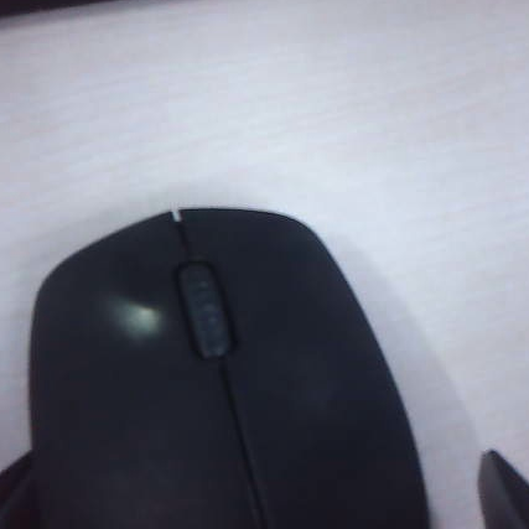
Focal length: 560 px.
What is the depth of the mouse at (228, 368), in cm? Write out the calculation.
Actual size ≈ 6.3 cm
Endpoints: (30, 368), (388, 368)
Size in the image = 388 - 30 = 358 px
Distance = focal length * actual size / size in the image = 560 * 6.3 / 358 = 9.9 cm
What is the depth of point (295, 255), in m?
0.114
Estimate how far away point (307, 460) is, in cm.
9.2
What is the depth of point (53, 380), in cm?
9.2
